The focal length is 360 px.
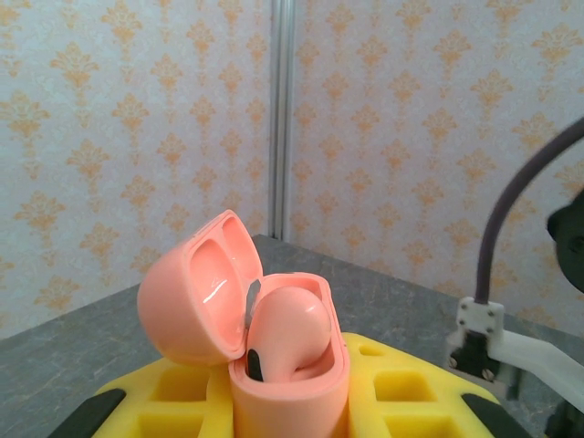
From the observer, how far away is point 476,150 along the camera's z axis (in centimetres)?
60.1

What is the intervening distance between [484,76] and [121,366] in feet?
2.206

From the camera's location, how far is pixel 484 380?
0.643 feet

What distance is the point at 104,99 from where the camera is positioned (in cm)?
51.0

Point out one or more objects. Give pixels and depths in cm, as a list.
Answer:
- open pink charging case (292, 407): 5.6 cm

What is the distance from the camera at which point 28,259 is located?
0.476 m

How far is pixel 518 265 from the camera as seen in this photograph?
1.981 ft

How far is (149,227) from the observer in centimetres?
61.7

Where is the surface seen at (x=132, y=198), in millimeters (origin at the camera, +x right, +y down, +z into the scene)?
(-251, -35, 579)

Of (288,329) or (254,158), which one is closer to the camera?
(288,329)

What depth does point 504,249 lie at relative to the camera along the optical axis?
2.005 feet

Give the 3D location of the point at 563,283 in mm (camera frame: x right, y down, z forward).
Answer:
(444, 102, 572)

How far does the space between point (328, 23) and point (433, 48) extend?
21.7 centimetres

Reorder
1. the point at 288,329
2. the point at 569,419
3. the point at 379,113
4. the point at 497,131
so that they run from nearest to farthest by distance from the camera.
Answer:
the point at 288,329
the point at 569,419
the point at 497,131
the point at 379,113

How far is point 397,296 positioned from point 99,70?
575 millimetres

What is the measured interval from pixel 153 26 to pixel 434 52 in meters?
0.458

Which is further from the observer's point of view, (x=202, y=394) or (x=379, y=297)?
(x=379, y=297)

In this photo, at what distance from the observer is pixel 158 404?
6.1cm
